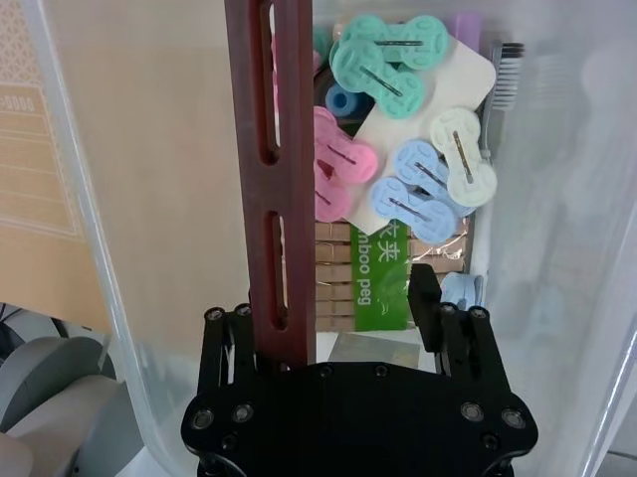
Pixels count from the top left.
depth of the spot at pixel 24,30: 35.9 centimetres.
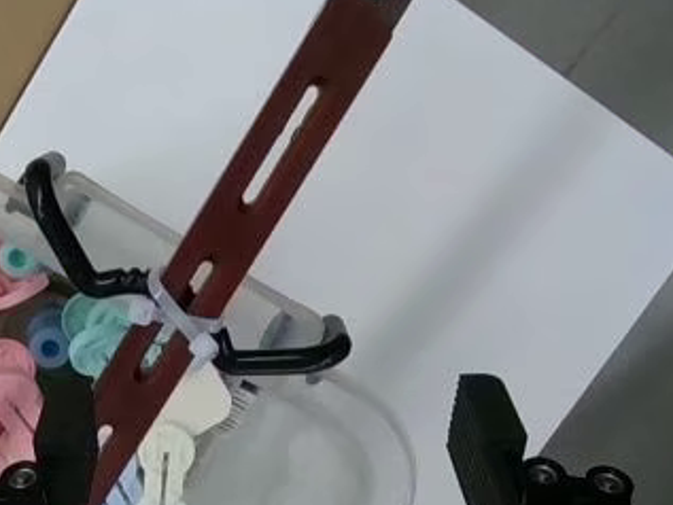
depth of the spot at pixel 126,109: 36.7 centimetres.
